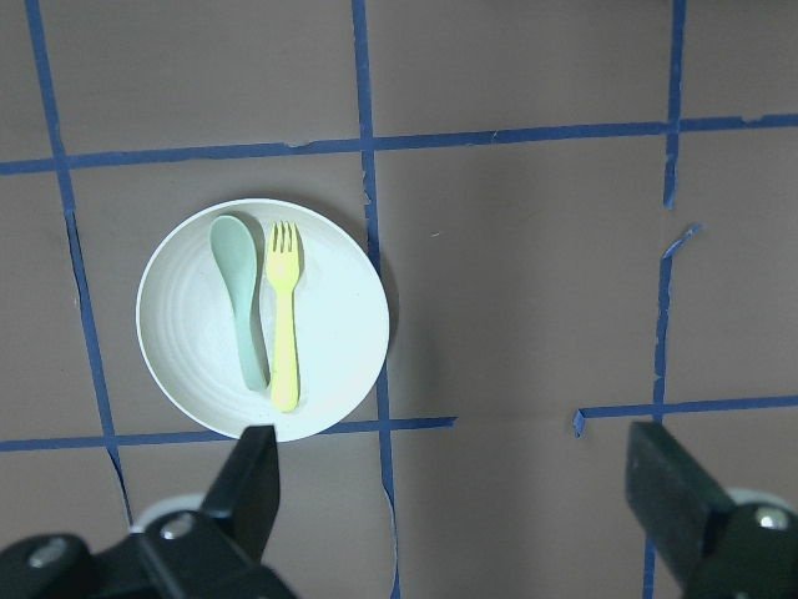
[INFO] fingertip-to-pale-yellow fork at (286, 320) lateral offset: left 11.9 centimeters
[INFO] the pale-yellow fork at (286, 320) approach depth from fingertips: 31.2 centimeters
